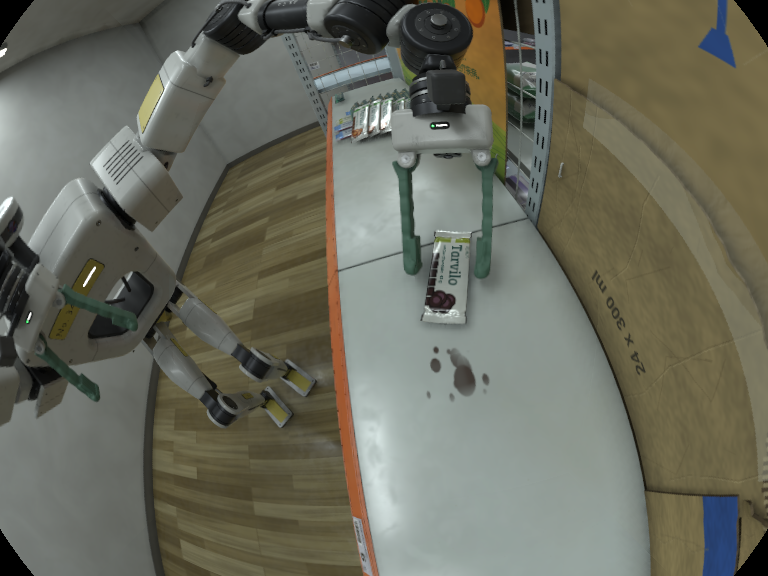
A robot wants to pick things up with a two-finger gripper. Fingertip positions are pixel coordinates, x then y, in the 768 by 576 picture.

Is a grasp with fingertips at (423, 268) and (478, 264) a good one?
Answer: Yes

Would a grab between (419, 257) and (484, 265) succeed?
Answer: Yes

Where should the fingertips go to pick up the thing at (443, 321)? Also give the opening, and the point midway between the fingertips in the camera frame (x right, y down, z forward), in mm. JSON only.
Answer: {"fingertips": [[421, 272], [478, 275]], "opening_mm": 67, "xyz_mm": [77, -17, 314]}

